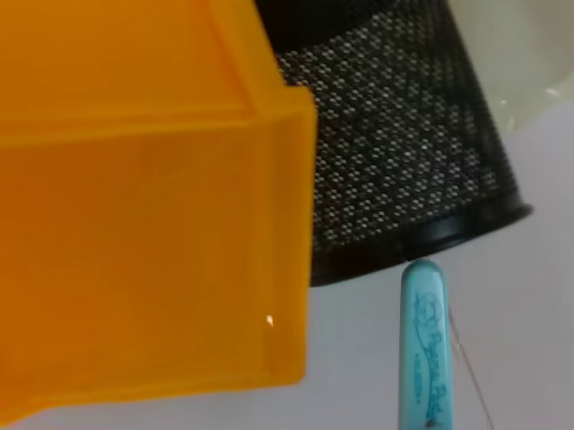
| the holder near (404,153) depth (from camera) | 159 mm |
| 3D dist point (488,152) to point (325,401) | 289 mm |
| distance point (375,14) to the holder near (404,153) | 42 mm |
| est. distance point (188,30) to point (274,94) | 21 mm |
| camera-nearest of point (188,30) and point (496,140) | Point (188,30) |
